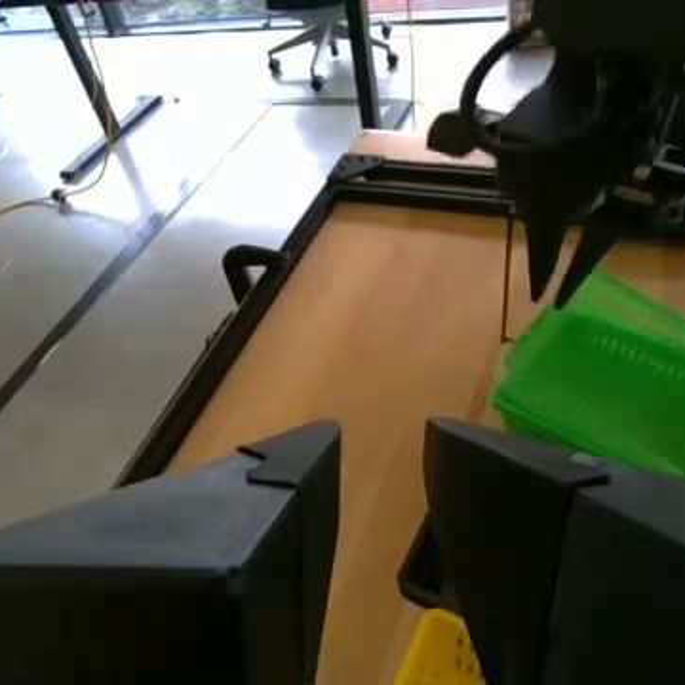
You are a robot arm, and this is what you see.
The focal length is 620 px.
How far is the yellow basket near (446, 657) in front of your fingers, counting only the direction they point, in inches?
approximately 6.2 inches
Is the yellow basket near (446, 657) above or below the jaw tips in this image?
below
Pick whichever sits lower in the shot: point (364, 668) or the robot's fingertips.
point (364, 668)
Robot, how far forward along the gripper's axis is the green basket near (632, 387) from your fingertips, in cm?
approximately 31.5 centimetres
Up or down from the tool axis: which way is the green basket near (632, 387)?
down
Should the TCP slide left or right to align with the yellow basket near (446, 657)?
right
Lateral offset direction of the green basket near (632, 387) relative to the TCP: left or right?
right
